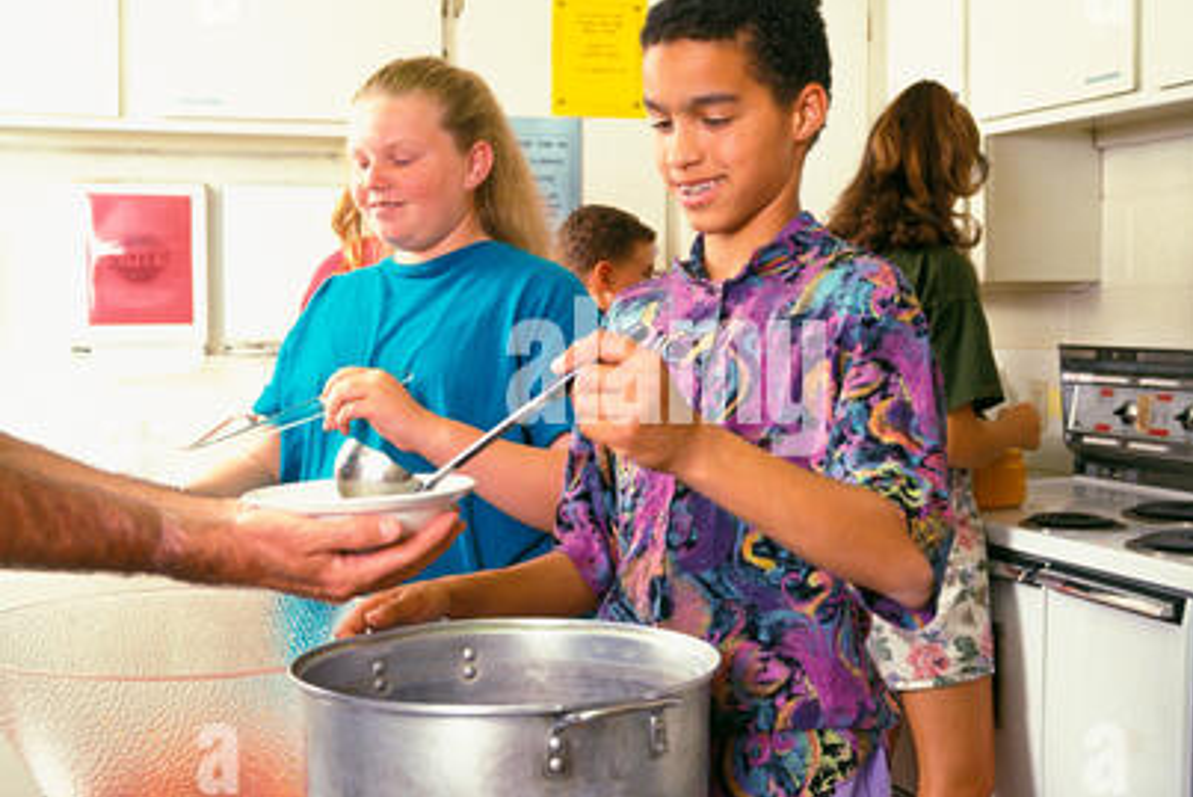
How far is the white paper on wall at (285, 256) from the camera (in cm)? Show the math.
Edges: (272, 184), (272, 350)
Actual size ~ 39.6 cm
Size in pixels = 350 - 184 = 166 px
Focal length ~ 1350 px
Distance from the camera = focal length * actual size / size in pixels = 1350 * 39.6 / 166 = 322.0 cm
